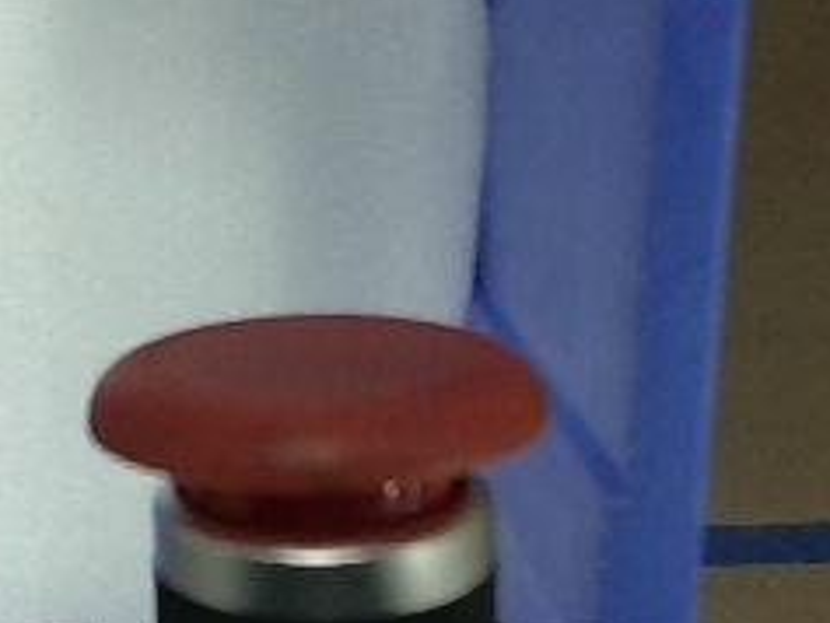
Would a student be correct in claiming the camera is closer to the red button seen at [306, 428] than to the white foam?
Yes.
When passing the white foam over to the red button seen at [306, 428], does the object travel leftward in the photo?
No.
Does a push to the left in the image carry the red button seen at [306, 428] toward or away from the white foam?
Toward.
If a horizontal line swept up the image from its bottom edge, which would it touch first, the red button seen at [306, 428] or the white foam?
The red button.
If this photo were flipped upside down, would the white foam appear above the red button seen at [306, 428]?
No.
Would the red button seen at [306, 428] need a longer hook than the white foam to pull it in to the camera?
No.
